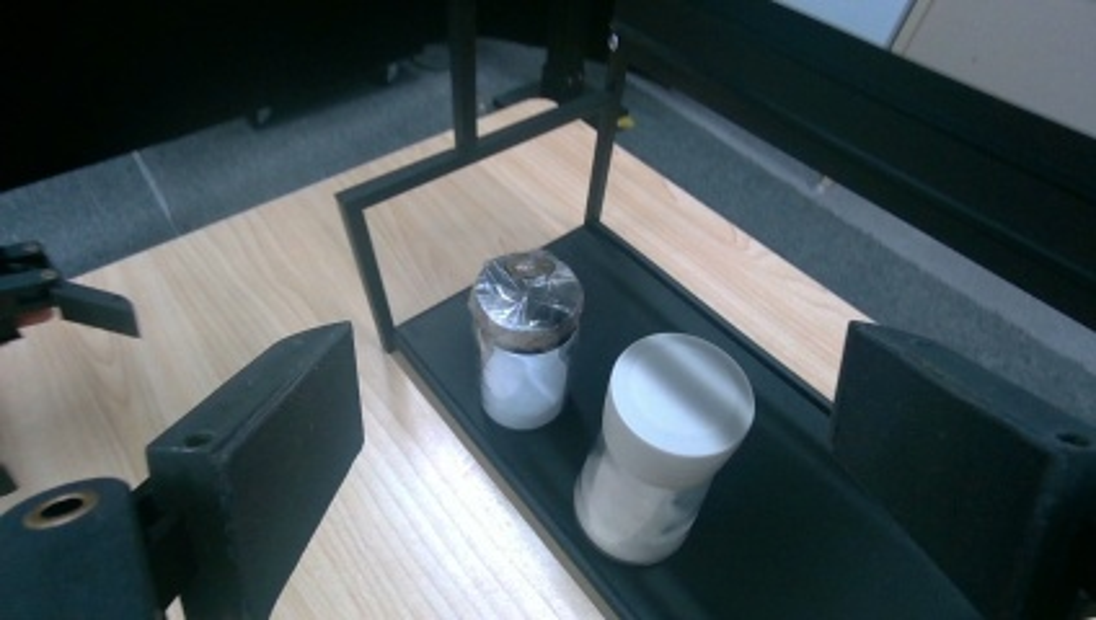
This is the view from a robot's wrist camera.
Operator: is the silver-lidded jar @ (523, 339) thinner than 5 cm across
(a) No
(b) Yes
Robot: a
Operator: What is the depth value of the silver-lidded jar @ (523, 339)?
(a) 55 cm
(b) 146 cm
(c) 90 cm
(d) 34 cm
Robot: d
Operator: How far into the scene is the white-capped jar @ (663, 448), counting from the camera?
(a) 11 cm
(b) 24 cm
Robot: b
